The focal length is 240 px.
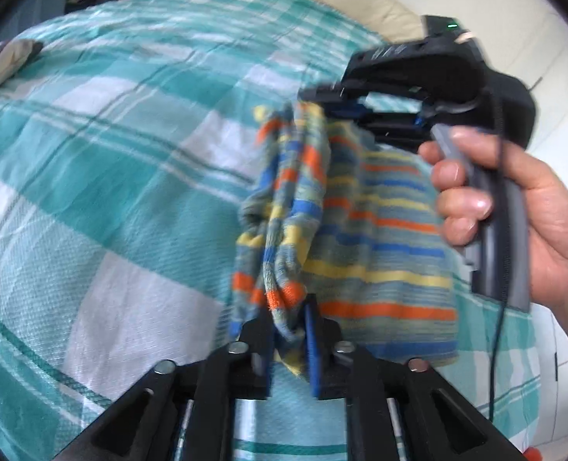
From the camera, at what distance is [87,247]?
4.31 inches

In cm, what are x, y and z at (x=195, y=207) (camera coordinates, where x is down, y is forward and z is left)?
(-1.7, 15.9, 6.2)

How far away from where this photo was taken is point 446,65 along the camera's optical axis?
95 mm

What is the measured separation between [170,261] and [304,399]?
0.116 meters

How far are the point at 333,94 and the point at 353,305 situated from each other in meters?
0.176

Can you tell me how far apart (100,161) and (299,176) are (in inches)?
6.05

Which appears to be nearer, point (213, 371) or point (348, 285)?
point (213, 371)

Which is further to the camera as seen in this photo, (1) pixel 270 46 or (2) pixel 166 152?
(1) pixel 270 46

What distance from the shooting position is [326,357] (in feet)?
0.244

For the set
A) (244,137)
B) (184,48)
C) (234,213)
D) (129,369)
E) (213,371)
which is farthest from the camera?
(184,48)

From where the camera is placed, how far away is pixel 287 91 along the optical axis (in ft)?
1.034

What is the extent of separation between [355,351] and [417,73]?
166 mm

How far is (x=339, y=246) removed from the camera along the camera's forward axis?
0.558 ft

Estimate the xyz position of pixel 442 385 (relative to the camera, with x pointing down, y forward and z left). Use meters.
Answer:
(0.049, 0.052, -0.051)

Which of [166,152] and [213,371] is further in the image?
[166,152]

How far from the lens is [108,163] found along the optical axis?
0.142 metres

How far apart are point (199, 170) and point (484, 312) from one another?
0.406 meters

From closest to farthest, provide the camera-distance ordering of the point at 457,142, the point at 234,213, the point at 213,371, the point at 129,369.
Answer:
the point at 213,371
the point at 129,369
the point at 457,142
the point at 234,213

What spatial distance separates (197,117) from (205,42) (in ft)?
0.929

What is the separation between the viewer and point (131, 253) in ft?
0.404

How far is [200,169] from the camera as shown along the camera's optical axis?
0.179 meters

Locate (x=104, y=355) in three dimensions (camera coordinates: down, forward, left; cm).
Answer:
(6.6, 8.8, 9.7)

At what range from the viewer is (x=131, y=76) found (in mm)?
203
